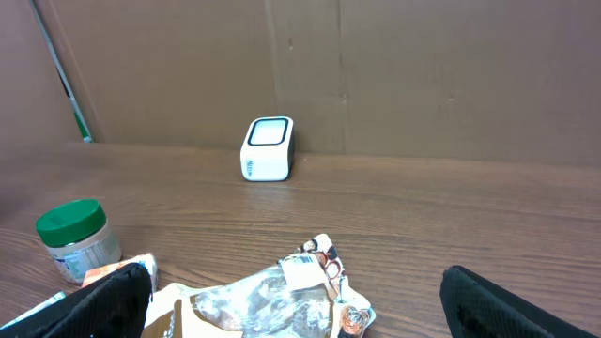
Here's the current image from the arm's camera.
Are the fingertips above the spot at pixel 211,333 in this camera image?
Yes

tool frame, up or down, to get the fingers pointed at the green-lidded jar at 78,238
Down

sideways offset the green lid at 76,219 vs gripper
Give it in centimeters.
Left: 25.7cm

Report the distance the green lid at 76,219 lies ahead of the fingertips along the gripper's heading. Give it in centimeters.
Roughly 21.8cm

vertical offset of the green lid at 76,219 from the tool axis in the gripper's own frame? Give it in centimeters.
Down: 12.7cm

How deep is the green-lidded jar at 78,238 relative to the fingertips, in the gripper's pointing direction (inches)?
Roughly 8.1in

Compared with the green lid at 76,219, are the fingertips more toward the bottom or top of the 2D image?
Bottom

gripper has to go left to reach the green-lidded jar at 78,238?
Yes

